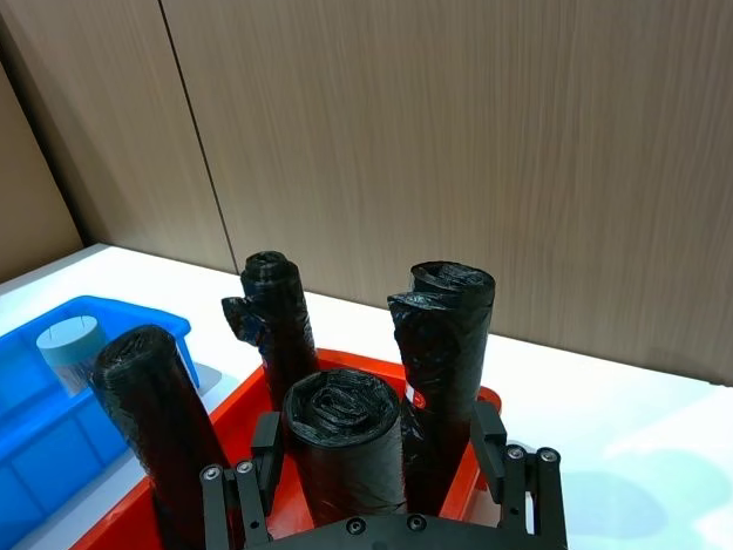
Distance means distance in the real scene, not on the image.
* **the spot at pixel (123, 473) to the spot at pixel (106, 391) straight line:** 205 millimetres.
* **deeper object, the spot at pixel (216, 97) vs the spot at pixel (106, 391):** The spot at pixel (216, 97).
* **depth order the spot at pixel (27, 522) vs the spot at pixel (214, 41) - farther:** The spot at pixel (214, 41).
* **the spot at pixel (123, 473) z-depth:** 367 millimetres.
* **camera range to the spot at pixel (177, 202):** 676 millimetres.
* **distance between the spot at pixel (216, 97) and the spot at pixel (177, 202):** 199 millimetres.
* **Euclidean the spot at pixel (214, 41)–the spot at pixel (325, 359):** 376 millimetres.
